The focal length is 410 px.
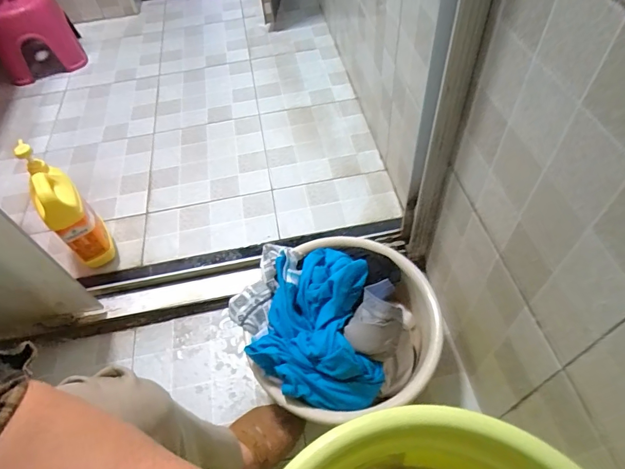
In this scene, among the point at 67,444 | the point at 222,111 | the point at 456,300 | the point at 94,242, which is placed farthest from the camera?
the point at 222,111

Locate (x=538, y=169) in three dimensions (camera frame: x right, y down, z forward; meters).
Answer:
(0.231, -0.066, 0.413)

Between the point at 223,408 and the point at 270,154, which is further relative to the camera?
the point at 270,154

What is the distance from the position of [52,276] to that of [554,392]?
0.76 metres

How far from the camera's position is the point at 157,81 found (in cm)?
129.3

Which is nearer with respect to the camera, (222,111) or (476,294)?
(476,294)

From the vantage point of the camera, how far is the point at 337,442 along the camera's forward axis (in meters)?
0.38

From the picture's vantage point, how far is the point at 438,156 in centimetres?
62.3

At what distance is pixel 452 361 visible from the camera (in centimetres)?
73.3

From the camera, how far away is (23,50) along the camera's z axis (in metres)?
1.37

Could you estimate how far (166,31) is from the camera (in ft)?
4.77

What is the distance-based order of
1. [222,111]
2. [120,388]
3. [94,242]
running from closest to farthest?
[120,388], [94,242], [222,111]

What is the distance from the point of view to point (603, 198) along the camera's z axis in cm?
33.3

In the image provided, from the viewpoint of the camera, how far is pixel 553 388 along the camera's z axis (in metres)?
0.45

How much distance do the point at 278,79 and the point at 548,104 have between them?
3.184ft

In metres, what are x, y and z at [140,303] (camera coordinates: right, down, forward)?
(-0.345, 0.138, 0.812)

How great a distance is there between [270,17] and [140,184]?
81.3cm

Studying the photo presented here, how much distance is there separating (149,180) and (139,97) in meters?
0.36

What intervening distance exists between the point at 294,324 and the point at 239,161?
1.815 ft

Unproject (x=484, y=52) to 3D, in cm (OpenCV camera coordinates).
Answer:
(20.2, -21.3, 47.4)

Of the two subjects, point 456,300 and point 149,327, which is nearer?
point 456,300

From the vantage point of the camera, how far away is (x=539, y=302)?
449 millimetres

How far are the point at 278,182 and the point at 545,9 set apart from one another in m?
0.70
